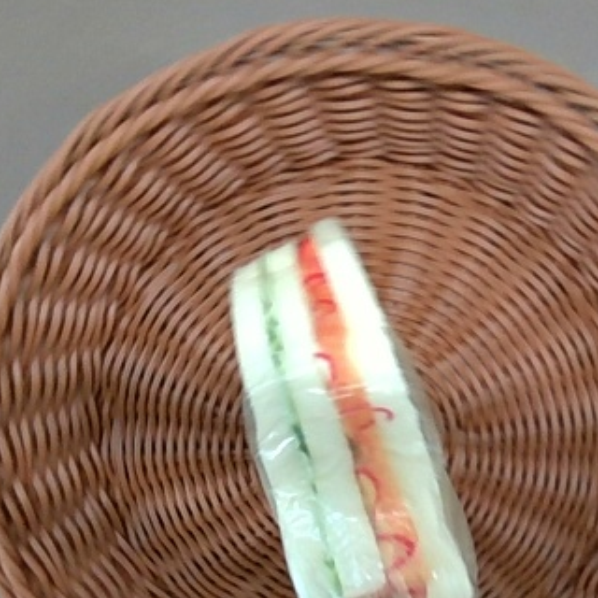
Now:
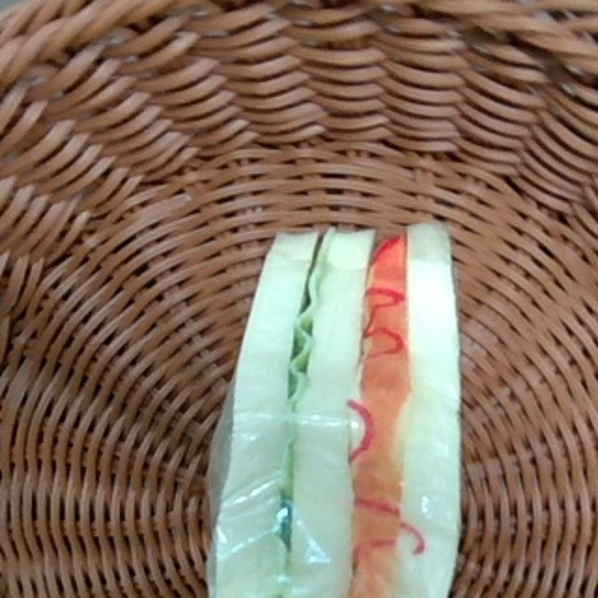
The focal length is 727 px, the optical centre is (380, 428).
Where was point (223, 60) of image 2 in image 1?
[159, 167]
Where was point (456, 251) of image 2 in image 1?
[367, 222]
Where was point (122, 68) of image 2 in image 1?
[100, 200]
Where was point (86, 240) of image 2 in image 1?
[120, 322]
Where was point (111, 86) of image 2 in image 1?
[98, 215]
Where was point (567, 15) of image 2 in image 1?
[360, 43]
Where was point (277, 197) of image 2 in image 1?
[232, 238]
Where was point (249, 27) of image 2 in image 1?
[166, 140]
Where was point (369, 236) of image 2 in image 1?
[292, 243]
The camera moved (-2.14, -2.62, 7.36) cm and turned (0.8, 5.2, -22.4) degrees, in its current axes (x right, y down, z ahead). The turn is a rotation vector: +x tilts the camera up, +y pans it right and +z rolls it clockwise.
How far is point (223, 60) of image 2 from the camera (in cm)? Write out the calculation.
Match in image 1: (159, 167)
Lens distortion: small
Corrected for the turn = (159, 167) rotated by (-0.8, -5.2, 22.4) degrees = (206, 93)
Shift in y = 93 - 60 = 33 px
Pixels from centre = 93 - 428 = -335 px
Depth = (focal length * move down - pixels from centre * move ahead) / shift = (727 * (-2.62) - (-335) * 7.36) / 33 = (-1904.74 - (-2465.6)) / 33 = 560.86 / 33 = 17.0 cm
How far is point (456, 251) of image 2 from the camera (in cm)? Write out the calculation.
Match in image 1: (367, 222)
Lens distortion: small
Corrected for the turn = (367, 222) rotated by (-0.8, -5.2, 22.4) degrees = (380, 230)
Shift in x = 380 - 456 = -76 px
Pixels from centre = 380 - 380 = 0 px
Depth = (focal length * move right - pixels from centre * move ahead) / shift = (727 * (-2.14) - 0 * 7.36) / (-76) = (-1555.78 - 0) / (-76) = -1555.78 / (-76) = 20.5 cm
